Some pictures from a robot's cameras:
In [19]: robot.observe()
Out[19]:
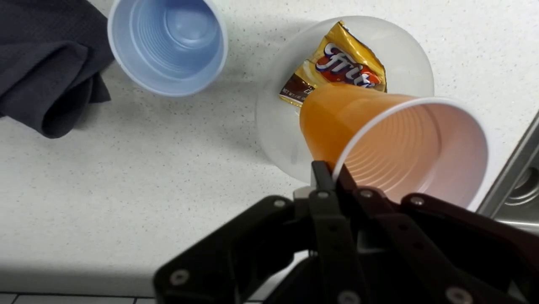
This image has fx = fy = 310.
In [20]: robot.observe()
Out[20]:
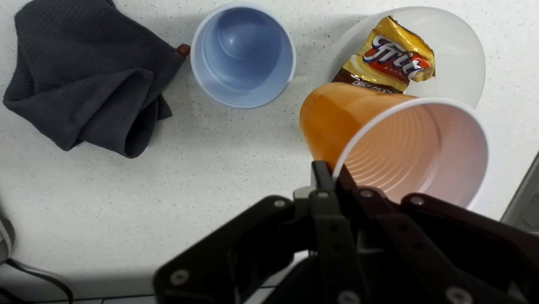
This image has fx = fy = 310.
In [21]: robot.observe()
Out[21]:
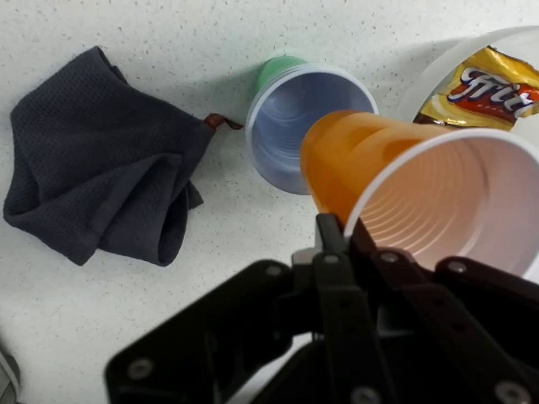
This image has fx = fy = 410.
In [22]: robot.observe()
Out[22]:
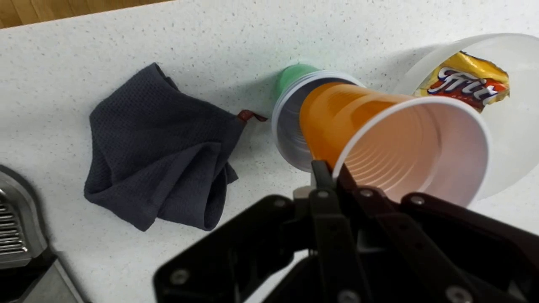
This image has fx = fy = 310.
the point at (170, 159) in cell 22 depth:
14.7 inches
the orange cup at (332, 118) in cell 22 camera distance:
7.2 inches
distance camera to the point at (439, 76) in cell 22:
13.5 inches
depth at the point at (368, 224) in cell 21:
9.4 inches
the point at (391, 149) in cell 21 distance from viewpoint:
6.2 inches
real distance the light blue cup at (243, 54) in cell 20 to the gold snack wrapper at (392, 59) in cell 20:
6.8 inches
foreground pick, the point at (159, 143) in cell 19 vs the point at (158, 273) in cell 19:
the point at (158, 273) in cell 19
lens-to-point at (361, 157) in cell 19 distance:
9.4 inches
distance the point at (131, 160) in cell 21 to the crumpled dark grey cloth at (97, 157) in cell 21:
1.2 inches
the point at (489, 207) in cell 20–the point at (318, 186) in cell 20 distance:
23.3 inches
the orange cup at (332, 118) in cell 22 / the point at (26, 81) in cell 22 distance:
14.1 inches
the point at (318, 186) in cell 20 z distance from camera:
5.5 inches
